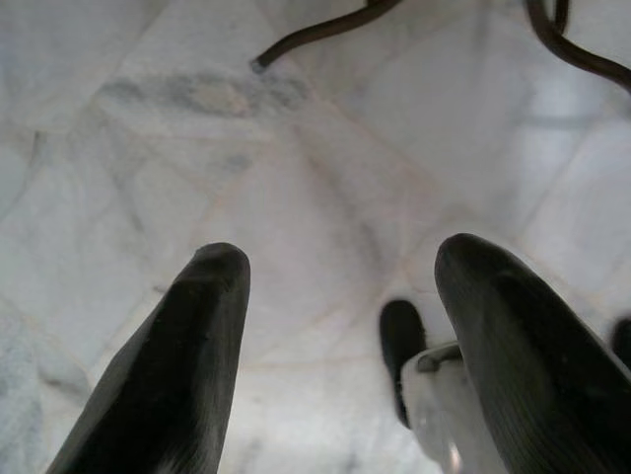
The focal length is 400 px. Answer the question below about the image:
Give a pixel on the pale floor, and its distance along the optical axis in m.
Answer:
(326,197), 0.668 m

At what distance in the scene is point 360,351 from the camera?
0.641 m

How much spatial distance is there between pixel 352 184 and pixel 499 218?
241 mm

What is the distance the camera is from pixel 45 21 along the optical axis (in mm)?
835

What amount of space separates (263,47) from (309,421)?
2.091ft

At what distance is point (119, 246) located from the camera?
2.311ft

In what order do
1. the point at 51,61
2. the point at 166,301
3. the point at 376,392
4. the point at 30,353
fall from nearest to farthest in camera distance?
the point at 166,301, the point at 376,392, the point at 30,353, the point at 51,61

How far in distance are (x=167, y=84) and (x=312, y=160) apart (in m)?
0.309

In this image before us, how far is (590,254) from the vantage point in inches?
24.26

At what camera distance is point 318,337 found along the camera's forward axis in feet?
2.132

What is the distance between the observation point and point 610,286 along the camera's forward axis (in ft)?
1.996

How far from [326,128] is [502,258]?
24.47 inches

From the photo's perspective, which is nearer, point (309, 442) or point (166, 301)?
point (166, 301)

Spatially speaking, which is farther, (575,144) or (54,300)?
(54,300)

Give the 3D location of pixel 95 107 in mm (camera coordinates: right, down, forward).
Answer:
(-426, -249, 763)

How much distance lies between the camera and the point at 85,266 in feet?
2.334

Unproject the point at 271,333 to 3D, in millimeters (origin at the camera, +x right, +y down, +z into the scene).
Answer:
(-76, 158, 659)

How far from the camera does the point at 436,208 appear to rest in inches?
25.53

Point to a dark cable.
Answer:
[316, 34]
